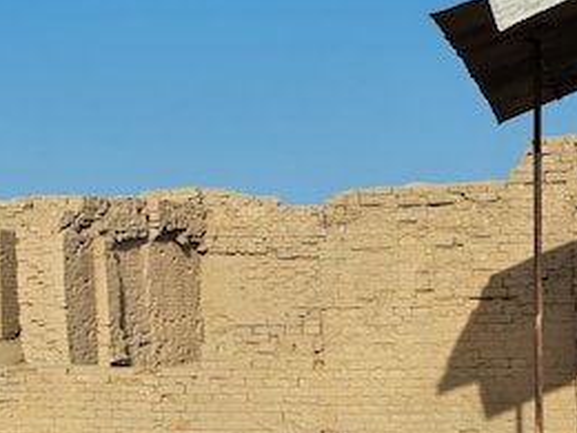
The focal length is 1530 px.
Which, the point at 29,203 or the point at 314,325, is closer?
the point at 314,325

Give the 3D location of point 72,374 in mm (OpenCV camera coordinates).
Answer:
(-2450, 1787, 17155)

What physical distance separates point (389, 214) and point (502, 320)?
6.44 ft

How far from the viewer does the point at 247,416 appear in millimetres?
16779

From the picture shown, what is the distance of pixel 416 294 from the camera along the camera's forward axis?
16552 millimetres

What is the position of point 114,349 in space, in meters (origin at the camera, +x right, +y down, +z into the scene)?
(-2.66, 2.04, 23.20)

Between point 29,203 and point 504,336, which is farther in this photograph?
point 29,203

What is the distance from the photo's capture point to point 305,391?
16.7 metres

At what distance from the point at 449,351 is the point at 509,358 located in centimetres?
63

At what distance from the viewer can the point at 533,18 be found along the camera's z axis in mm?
9956

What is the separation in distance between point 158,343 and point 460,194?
27.7 feet

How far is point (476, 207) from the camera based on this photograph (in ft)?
55.2

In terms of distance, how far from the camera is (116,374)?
17.1 m

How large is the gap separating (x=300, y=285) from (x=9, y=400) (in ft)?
22.6

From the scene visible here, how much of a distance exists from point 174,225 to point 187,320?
161 cm

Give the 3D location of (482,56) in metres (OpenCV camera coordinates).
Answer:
(1.42, -1.17, 11.44)

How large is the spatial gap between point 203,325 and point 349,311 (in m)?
8.08

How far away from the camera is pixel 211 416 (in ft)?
55.2

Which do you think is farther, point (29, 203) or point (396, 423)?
point (29, 203)

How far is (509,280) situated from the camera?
53.6ft

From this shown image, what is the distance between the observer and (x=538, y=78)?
11717 millimetres
